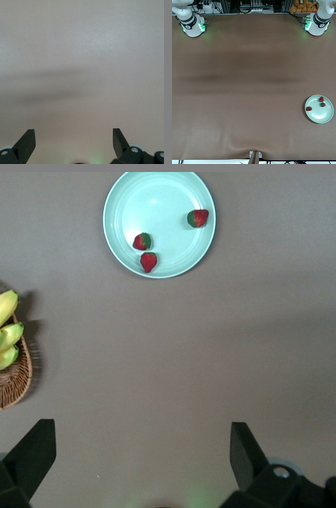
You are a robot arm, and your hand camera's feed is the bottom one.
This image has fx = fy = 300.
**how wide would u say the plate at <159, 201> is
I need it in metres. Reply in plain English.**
Side to side, the width of the plate at <159, 201> is about 0.200 m.

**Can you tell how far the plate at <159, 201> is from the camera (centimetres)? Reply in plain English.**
The plate at <159, 201> is at a depth of 53.5 cm.

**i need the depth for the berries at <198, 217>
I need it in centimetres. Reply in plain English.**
In this image, the depth of the berries at <198, 217> is roughly 51.2 cm.

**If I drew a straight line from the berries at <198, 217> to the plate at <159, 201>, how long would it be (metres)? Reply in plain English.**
The Euclidean distance from the berries at <198, 217> to the plate at <159, 201> measures 0.080 m.

